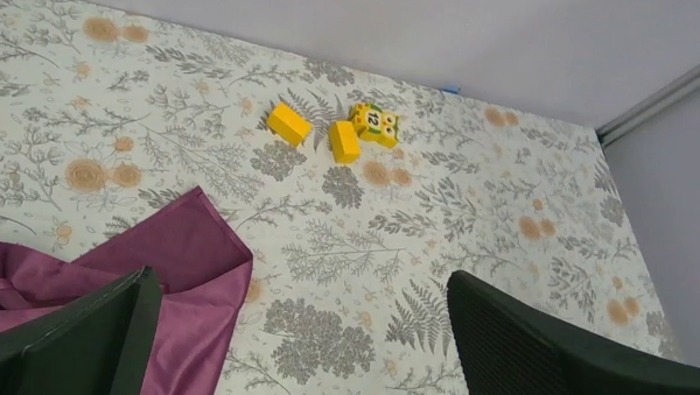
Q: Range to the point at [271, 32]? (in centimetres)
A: 67.9 cm
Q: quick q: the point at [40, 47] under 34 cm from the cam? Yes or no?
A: no
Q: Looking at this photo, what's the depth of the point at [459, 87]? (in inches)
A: 33.3 in
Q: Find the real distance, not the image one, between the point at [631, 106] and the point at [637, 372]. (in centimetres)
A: 102.5 cm
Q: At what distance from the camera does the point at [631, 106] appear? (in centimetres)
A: 96.3 cm
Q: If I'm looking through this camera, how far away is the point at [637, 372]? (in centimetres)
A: 7.3 cm
